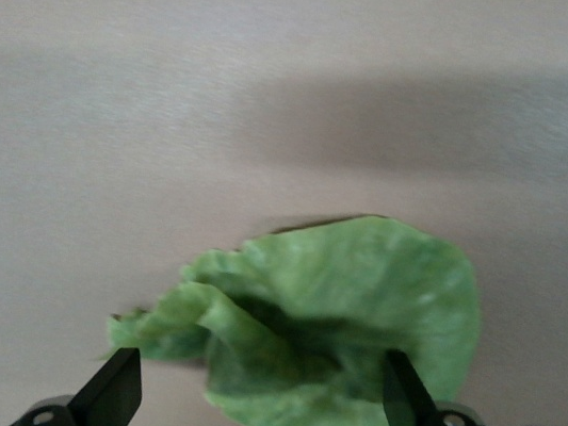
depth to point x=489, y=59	13.1 cm
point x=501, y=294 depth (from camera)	14.7 cm
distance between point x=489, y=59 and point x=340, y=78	4.8 cm
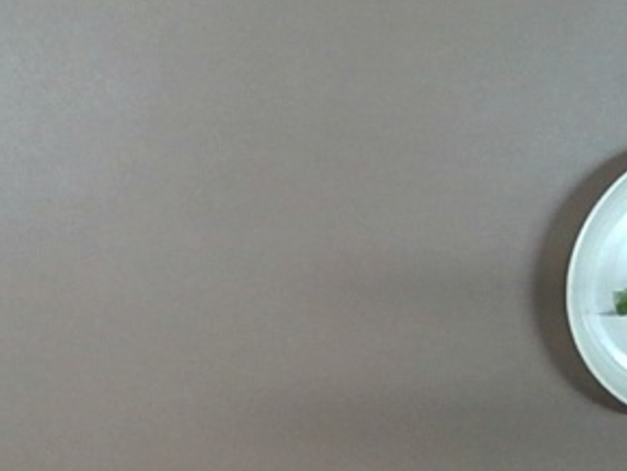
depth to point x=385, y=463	61.3 cm
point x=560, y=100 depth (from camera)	61.3 cm
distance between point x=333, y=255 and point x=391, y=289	4.8 cm
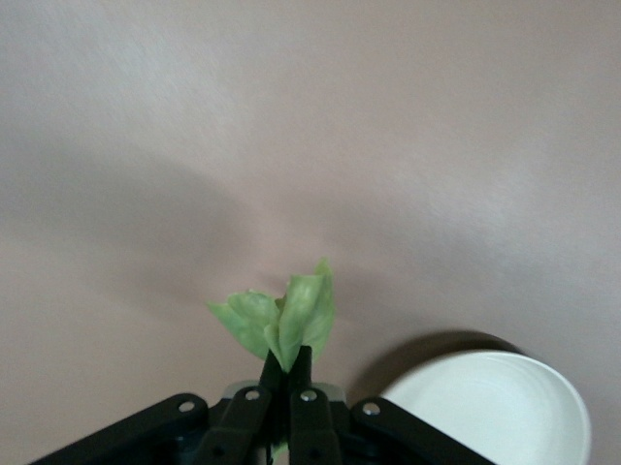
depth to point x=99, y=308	27.8 cm
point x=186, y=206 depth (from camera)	26.7 cm
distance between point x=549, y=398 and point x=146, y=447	32.8 cm
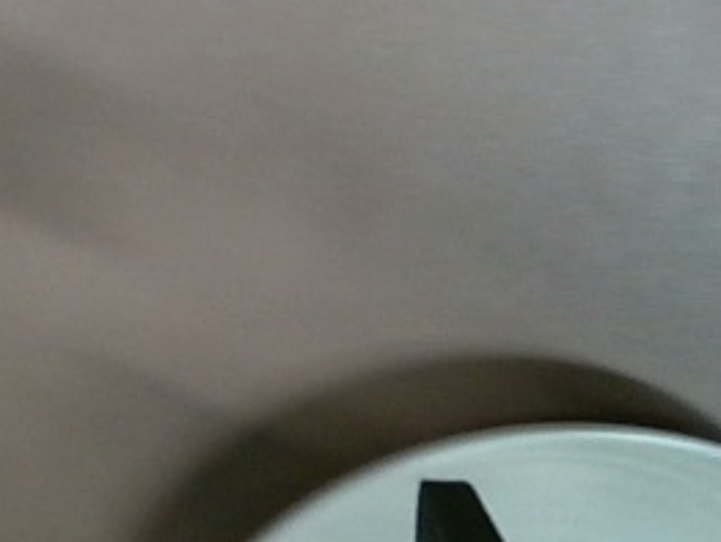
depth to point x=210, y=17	22.5 cm
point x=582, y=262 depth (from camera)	25.9 cm
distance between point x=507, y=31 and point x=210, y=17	6.5 cm
